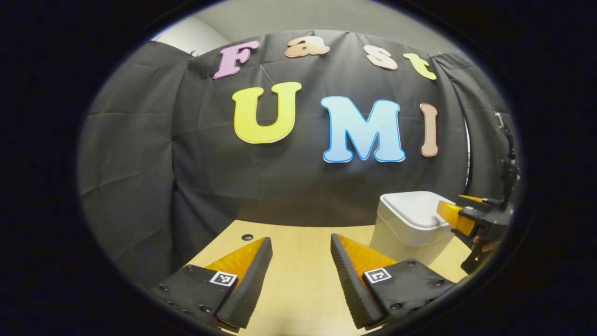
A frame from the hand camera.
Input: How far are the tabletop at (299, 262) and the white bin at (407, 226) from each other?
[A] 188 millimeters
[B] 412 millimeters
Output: [B] 412 millimeters
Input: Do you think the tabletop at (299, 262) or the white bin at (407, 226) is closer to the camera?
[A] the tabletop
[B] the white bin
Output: [B] the white bin
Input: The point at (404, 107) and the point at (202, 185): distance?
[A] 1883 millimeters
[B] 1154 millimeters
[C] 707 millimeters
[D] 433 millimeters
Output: [B] 1154 millimeters
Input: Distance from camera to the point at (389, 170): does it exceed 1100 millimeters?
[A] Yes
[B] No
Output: [B] No
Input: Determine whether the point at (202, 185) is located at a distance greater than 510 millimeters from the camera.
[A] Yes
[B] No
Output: [A] Yes
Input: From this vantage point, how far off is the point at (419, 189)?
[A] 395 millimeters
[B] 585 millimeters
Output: [B] 585 millimeters
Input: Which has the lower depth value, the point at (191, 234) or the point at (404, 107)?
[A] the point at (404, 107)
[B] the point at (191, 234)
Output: [A] the point at (404, 107)
